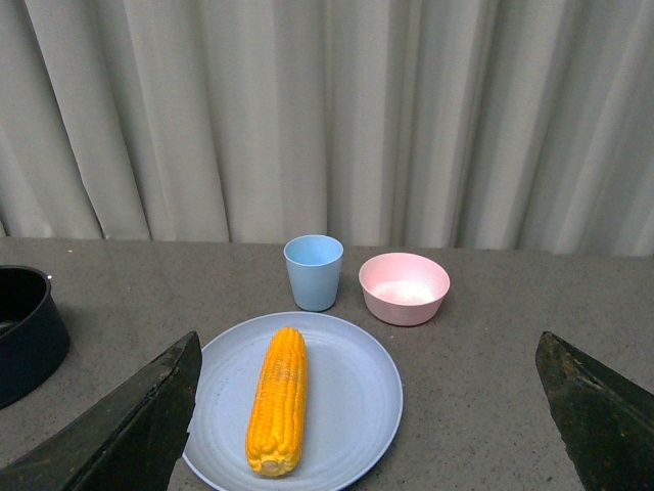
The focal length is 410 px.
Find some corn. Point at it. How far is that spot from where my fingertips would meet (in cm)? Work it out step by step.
Where the fingertips would meet: pixel (359, 342), depth ≈ 10.0 cm
Corn: pixel (278, 397), depth ≈ 36.7 cm
Ahead = object depth − fingertip depth = 36.7 − 10.0 = 26.7 cm
Right of the fingertips ≈ -5.2 cm
Down from the fingertips ≈ 11.0 cm
Straight-line distance = √(ahead² + right² + down²) = √(26.7² + (-5.2)² + 11.0²) = 29.3 cm
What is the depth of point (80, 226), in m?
0.724
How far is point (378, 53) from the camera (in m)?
0.556
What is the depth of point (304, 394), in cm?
39.2
